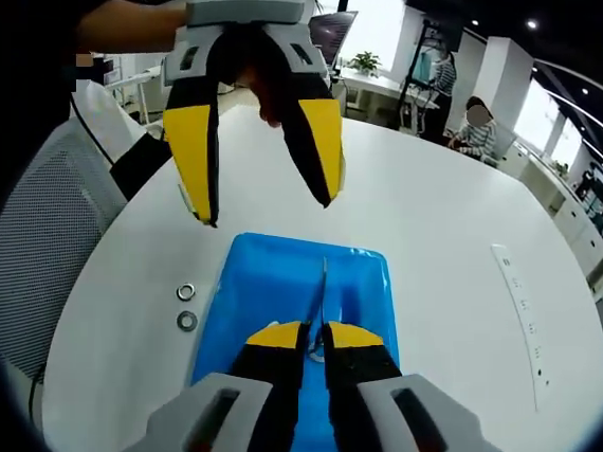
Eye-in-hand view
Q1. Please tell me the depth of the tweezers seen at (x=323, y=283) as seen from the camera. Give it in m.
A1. 0.199 meters.

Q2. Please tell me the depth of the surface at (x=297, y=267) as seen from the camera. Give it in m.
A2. 0.189 meters.

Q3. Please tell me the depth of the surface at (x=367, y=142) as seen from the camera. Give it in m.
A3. 0.480 meters.

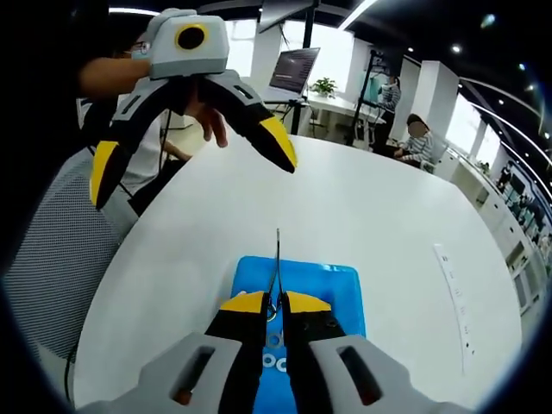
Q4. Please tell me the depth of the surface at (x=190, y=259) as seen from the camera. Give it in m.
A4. 0.215 meters.

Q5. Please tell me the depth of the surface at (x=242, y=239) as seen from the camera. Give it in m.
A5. 0.252 meters.

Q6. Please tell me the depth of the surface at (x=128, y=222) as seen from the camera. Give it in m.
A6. 0.234 meters.

